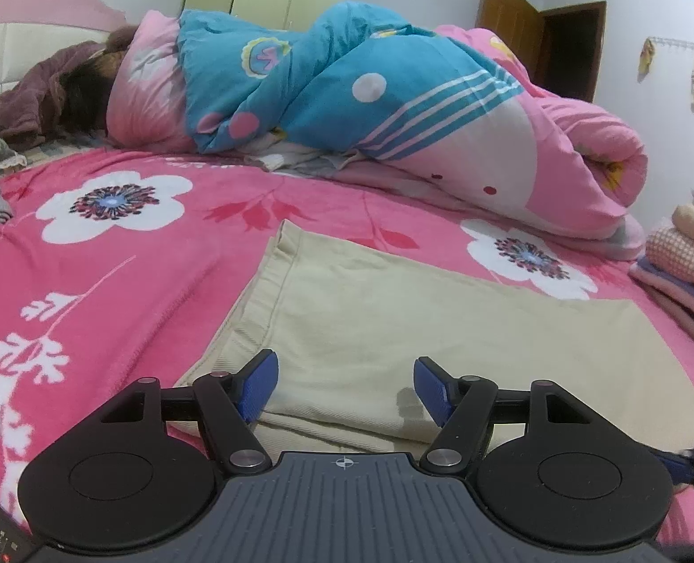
Determine the additional camera distance of the point at (x=182, y=236) over the point at (x=551, y=387).
=> 225 mm
Checking: how far is the point at (x=502, y=241) from the point at (x=510, y=47)?
=> 2512 mm
Can you tell how far the point at (x=435, y=37) is from the camera?
=> 508 mm
Does the point at (x=510, y=47) appear closer to the camera than the point at (x=502, y=241) in this picture?
=> No
how far past the point at (x=406, y=397) is the point at (x=246, y=128), depth-wise
=> 403 mm
What's the length of the vector from the point at (x=551, y=387) to the point at (x=406, y=397)?
=> 80 mm
Any idea how far the point at (x=435, y=37) is from the point at (x=246, y=128)?
=> 412 mm
